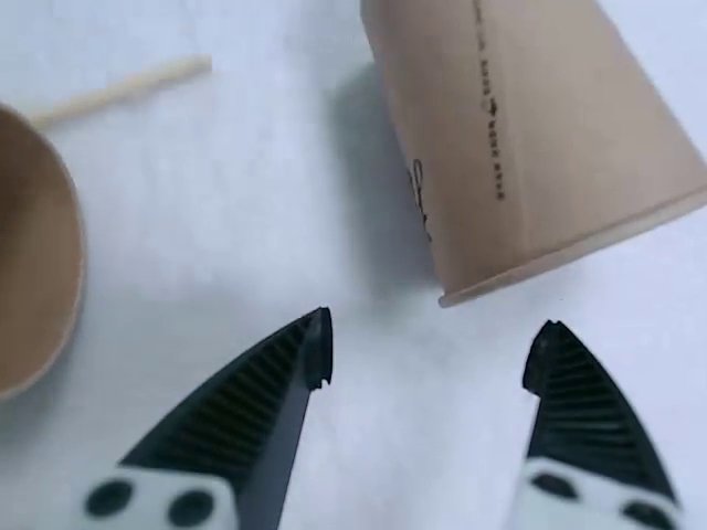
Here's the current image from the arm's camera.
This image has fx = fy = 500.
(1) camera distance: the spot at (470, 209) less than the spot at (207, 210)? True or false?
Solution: True.
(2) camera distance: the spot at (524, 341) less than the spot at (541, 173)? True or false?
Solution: False.
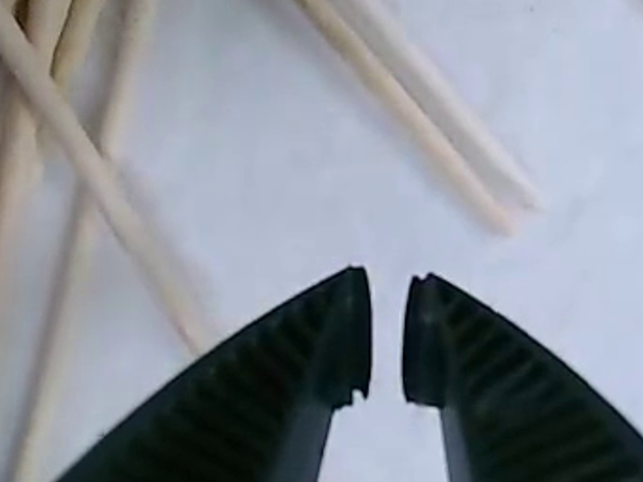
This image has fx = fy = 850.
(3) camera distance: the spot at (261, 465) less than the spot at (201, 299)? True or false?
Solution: True.
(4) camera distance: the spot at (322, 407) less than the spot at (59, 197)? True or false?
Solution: True.
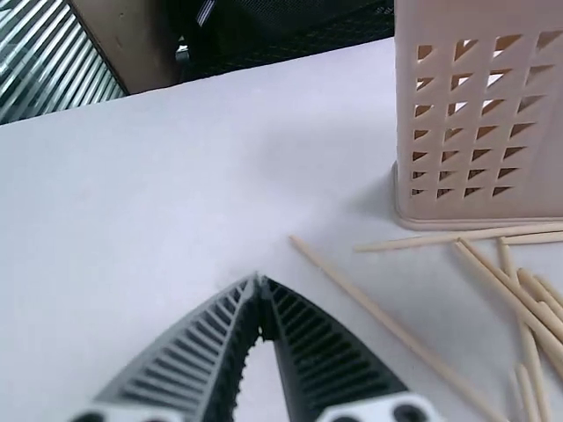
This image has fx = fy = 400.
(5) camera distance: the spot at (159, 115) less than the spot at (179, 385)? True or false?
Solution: False.
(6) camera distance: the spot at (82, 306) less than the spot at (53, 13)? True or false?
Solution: True.
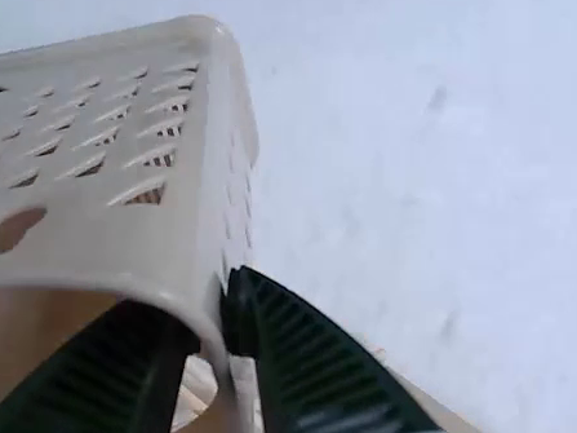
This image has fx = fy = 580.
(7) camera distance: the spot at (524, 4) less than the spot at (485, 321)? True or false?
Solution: False.
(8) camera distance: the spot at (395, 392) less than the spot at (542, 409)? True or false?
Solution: True.
